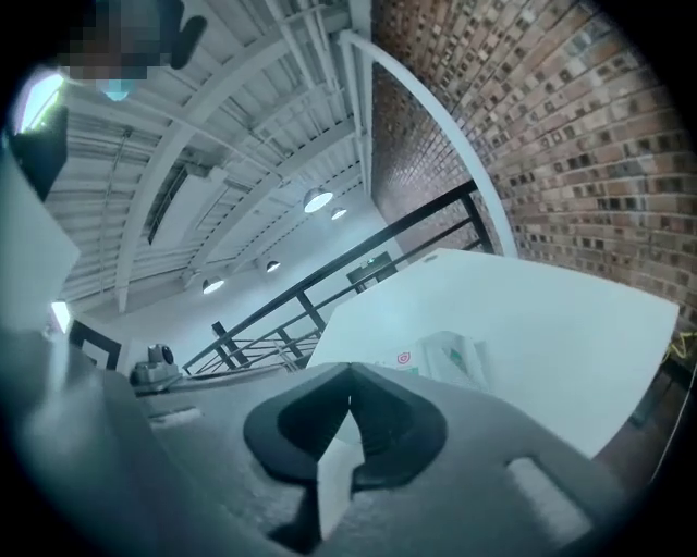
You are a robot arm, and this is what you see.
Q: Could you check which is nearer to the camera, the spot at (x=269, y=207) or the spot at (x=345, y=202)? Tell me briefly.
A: Looks like the spot at (x=269, y=207).
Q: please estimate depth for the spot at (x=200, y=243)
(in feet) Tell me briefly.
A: Its depth is about 9.7 ft.
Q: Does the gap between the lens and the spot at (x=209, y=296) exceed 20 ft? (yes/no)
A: No
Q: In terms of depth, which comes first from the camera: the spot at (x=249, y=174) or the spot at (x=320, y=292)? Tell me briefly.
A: The nearer one is the spot at (x=249, y=174).
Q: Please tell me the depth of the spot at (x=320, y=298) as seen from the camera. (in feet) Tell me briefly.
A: It's 19.7 ft away.
